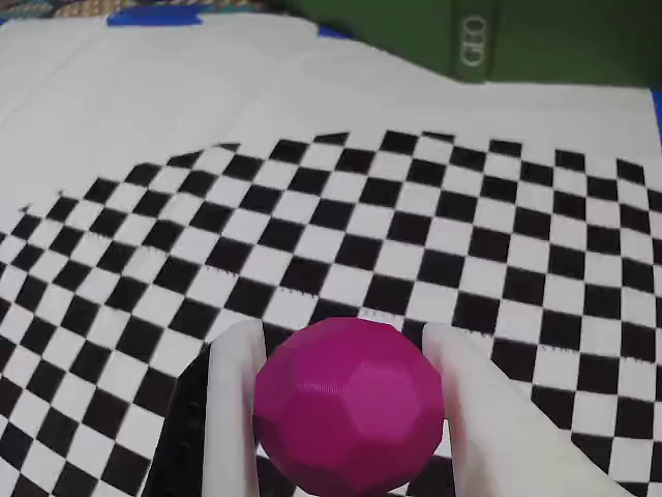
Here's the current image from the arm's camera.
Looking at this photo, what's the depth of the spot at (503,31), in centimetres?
33.4 cm from the camera.
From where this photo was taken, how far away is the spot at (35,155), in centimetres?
32.5 cm, roughly.
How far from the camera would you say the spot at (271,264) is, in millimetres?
266 mm.
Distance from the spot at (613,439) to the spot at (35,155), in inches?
roughly 15.2 in
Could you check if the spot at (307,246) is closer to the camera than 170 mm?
No
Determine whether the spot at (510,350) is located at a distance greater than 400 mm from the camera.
No
